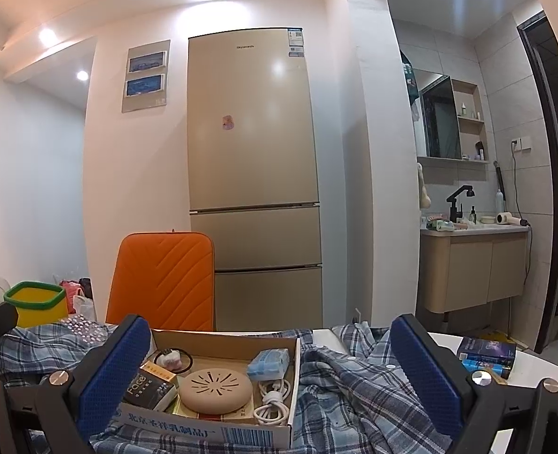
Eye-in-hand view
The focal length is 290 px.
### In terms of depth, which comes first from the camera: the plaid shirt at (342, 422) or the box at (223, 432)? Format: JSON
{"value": "box"}

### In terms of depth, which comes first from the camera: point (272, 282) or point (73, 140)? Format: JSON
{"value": "point (272, 282)"}

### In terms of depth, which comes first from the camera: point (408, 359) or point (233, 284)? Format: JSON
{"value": "point (408, 359)"}

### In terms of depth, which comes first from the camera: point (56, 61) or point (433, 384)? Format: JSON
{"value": "point (433, 384)"}

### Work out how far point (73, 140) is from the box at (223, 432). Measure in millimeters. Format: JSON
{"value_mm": 3771}

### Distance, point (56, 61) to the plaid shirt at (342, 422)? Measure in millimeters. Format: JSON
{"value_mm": 3024}

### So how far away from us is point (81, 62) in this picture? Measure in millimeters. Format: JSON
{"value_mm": 1838}

